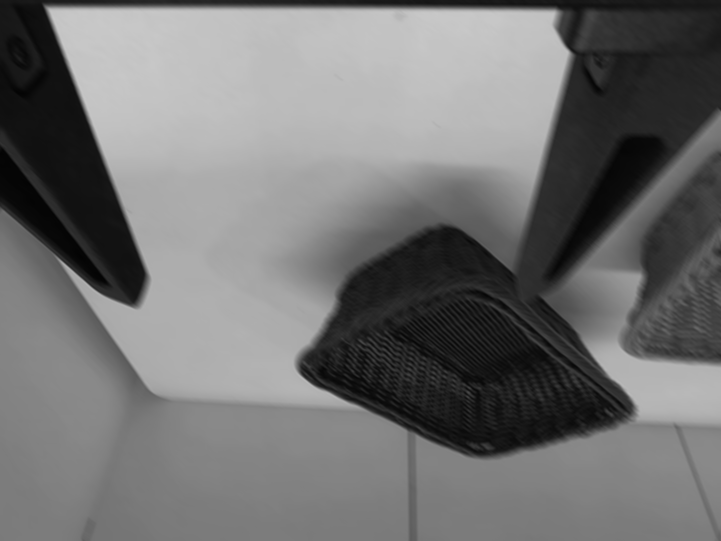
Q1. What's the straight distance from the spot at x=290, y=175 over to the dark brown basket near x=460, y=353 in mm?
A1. 302

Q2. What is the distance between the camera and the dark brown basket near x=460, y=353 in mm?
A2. 573

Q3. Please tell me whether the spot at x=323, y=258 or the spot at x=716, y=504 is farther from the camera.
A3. spot at x=716, y=504

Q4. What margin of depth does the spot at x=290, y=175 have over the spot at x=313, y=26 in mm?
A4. 99

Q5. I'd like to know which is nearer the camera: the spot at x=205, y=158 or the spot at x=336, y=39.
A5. spot at x=336, y=39

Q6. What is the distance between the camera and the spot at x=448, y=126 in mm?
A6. 345

